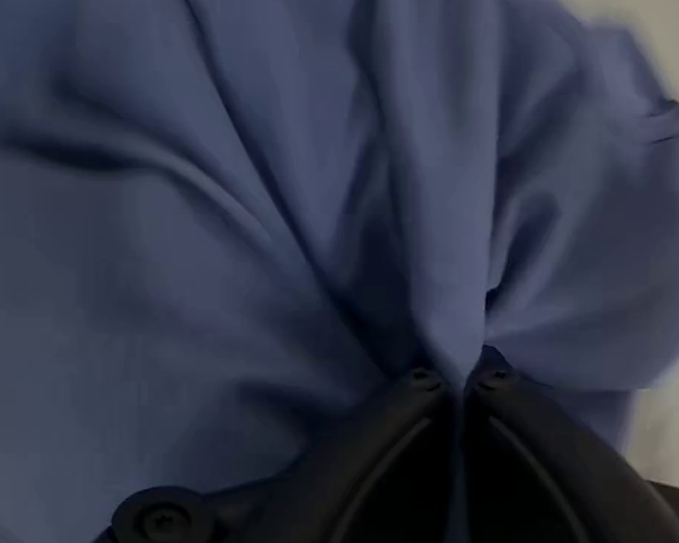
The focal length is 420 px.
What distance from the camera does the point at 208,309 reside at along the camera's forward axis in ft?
0.381

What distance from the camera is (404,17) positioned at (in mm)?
122

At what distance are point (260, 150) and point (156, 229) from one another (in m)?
0.040

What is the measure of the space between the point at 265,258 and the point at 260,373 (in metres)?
0.031

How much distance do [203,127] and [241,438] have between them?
3.48 inches

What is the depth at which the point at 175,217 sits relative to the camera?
12.2 cm

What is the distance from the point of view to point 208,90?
126 millimetres

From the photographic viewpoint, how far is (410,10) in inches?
4.85

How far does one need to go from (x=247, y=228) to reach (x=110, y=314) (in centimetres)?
5.0

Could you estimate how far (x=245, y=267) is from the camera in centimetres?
11.8

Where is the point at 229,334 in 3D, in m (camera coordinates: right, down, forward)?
(-0.030, 0.017, 0.114)

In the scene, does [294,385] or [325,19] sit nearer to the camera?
[294,385]

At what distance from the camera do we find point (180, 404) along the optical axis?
11.2cm

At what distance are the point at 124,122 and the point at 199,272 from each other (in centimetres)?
6.0

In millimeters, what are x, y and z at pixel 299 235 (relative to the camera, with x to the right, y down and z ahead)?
(-11, -10, 121)

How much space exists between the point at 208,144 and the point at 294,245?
0.040 metres

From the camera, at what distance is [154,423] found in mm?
112

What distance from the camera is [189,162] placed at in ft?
0.404

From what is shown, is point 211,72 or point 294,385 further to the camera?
point 211,72

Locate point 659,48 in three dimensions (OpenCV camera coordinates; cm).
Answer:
(19.2, -13.1, 17.9)
